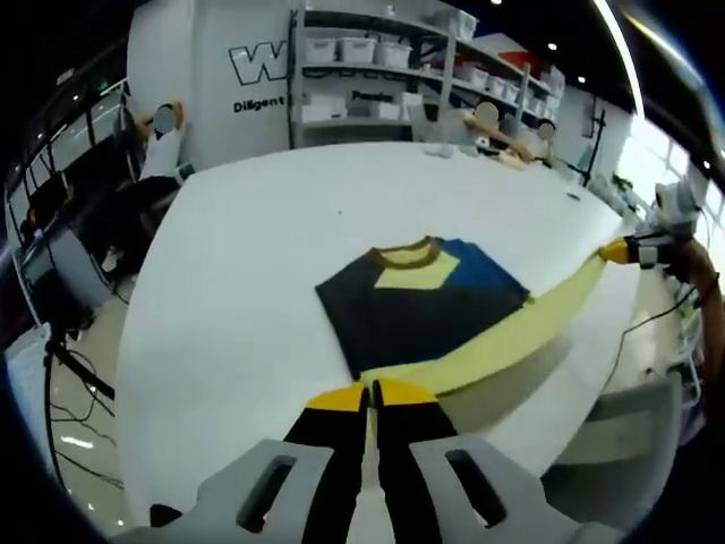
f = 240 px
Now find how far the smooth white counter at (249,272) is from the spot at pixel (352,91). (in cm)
269.0cm
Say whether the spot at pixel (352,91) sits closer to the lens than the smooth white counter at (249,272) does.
no
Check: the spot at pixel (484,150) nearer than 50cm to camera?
no
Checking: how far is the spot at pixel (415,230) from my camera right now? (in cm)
48.5cm
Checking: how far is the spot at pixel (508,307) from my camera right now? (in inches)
13.3in
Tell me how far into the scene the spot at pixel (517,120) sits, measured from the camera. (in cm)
245.2cm
